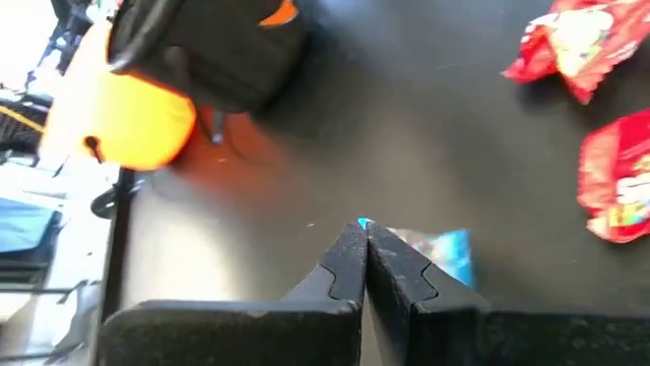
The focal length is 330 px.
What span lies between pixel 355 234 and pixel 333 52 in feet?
0.835

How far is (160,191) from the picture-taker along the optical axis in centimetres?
48.3

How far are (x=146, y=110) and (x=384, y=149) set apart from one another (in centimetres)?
31.0

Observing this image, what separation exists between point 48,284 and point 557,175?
4687mm

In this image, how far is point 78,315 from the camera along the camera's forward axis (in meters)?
2.659

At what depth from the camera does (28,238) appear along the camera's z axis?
363.1 cm

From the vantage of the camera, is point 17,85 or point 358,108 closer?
point 358,108

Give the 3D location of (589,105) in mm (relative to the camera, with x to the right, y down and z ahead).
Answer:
(131, -40, 162)

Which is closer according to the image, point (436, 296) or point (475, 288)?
point (436, 296)

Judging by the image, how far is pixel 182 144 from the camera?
1.473 ft

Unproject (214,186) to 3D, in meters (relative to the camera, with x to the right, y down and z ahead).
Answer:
(-0.131, 0.001, 0.382)

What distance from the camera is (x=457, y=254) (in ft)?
0.592

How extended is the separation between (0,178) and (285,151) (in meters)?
4.401

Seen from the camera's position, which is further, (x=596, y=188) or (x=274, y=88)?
(x=274, y=88)

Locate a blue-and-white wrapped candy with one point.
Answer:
(438, 253)

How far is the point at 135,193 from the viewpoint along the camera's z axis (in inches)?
21.65

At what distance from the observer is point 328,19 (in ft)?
1.083

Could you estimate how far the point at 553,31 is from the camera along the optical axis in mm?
145
